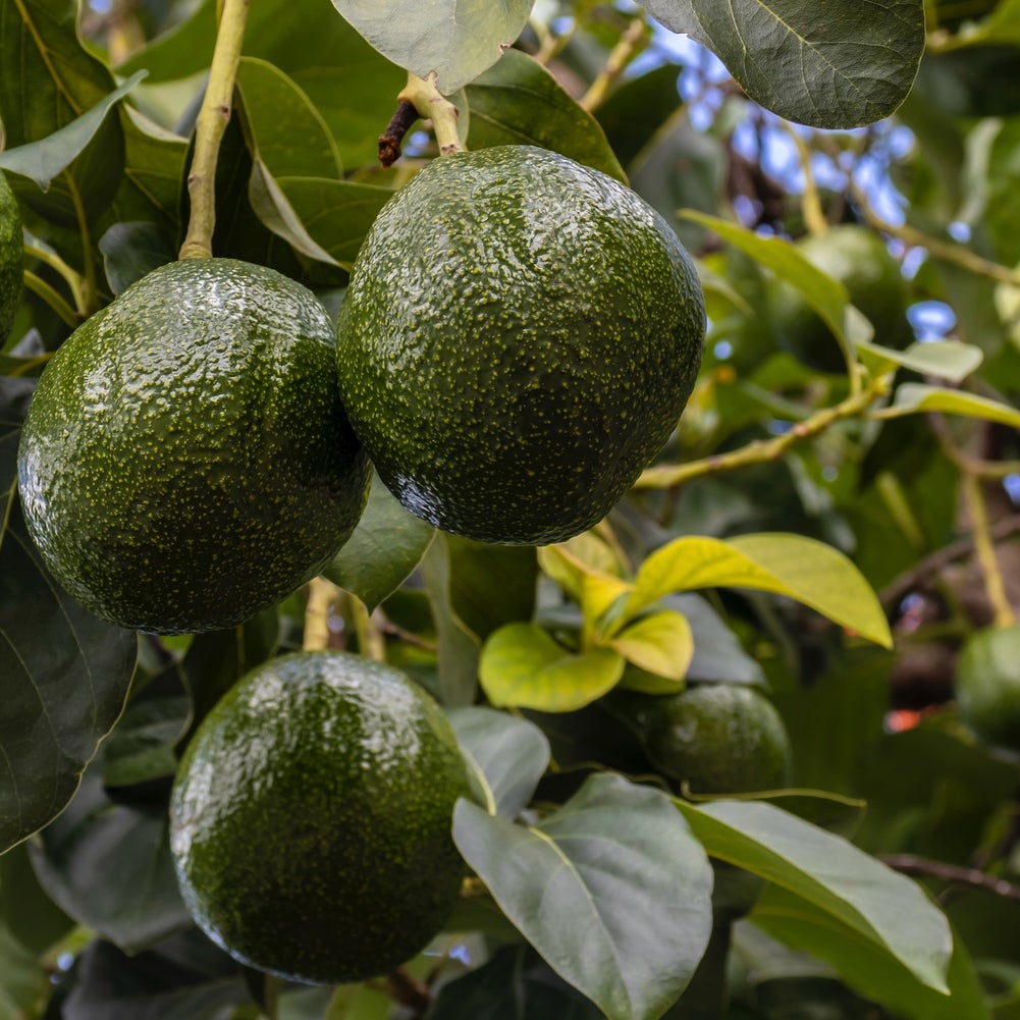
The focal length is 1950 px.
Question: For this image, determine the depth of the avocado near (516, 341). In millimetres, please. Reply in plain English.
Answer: 423 mm from the camera.

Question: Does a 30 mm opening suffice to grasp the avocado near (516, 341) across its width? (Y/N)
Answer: N

